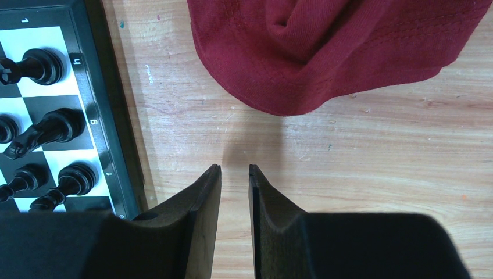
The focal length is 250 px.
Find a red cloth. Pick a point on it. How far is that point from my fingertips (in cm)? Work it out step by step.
Where the fingertips would meet: pixel (234, 171), depth ≈ 14.9 cm
Red cloth: pixel (293, 53), depth ≈ 10.2 cm
Forward = object depth - fingertip depth = 10.2 - 14.9 = -4.7 cm
Right of the fingertips ≈ 2.6 cm
Down from the fingertips ≈ -5.4 cm
Total distance = sqrt(forward^2 + right^2 + down^2) = sqrt((-4.7)^2 + 2.6^2 + (-5.4)^2) = 7.6 cm
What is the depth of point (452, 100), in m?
0.137
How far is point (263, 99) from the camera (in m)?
0.108
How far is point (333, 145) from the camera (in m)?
0.150
